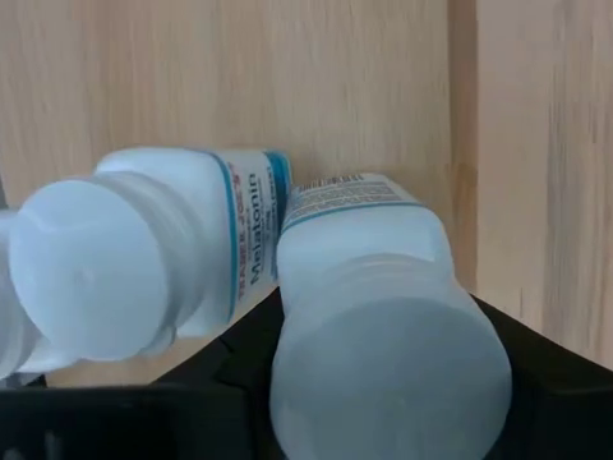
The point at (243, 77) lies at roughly six inches from the camera.
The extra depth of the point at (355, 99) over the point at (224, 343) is three inches.
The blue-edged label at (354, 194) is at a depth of four inches.
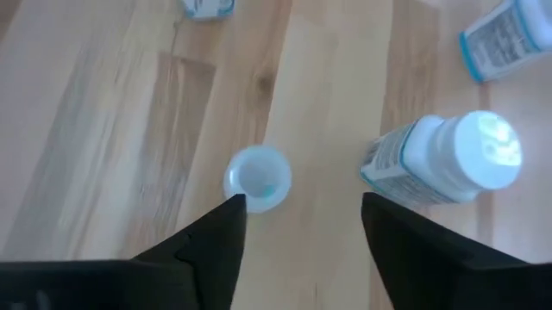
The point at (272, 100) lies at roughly eight inches from the camera.
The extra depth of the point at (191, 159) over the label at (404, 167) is one inch.
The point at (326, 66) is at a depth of nine inches.
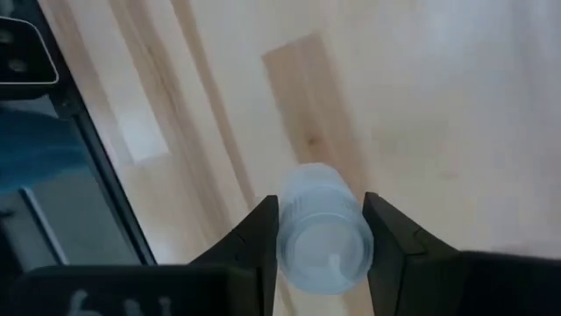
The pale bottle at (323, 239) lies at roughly three inches from the camera.
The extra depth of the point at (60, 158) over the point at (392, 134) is two inches.
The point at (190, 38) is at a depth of seven inches.
